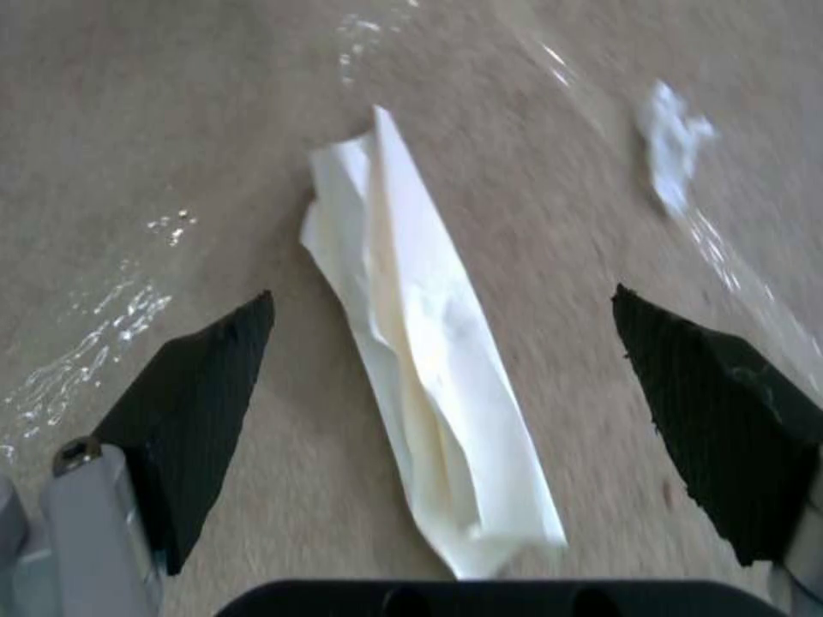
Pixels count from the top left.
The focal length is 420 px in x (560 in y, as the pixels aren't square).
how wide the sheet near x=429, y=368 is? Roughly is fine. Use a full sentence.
The breadth of the sheet near x=429, y=368 is about 8 centimetres.
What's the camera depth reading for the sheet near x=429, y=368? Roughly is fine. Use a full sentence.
From the lens, the sheet near x=429, y=368 is about 26 centimetres away.
